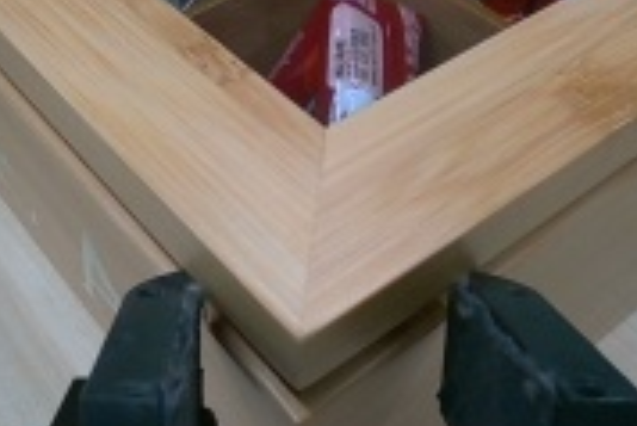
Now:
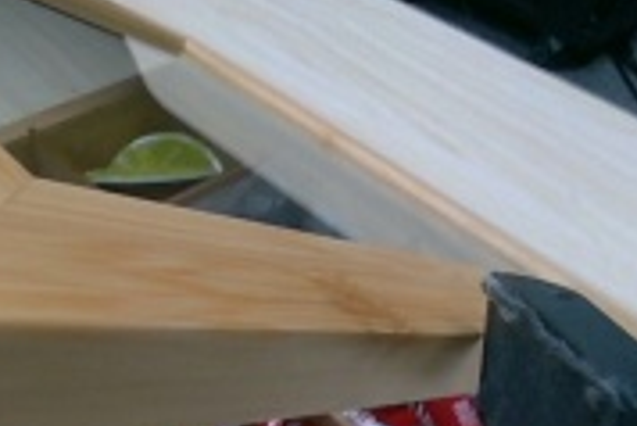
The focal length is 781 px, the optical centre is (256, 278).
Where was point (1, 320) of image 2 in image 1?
moved
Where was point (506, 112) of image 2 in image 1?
out of view
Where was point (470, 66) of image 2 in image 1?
out of view
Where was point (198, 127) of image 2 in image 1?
out of view
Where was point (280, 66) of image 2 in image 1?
out of view
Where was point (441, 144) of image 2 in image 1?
out of view
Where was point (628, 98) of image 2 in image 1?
out of view
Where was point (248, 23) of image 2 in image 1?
out of view
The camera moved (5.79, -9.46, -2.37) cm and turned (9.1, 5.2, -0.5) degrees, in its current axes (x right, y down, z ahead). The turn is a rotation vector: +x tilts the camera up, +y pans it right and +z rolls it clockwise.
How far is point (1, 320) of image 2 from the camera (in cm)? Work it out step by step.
Same point in image 1: it moved, so can't triangulate
Depth ≈ 5.7 cm
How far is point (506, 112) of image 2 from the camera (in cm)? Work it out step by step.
Same point in image 1: out of view, so can't triangulate
Depth ≈ 46.0 cm
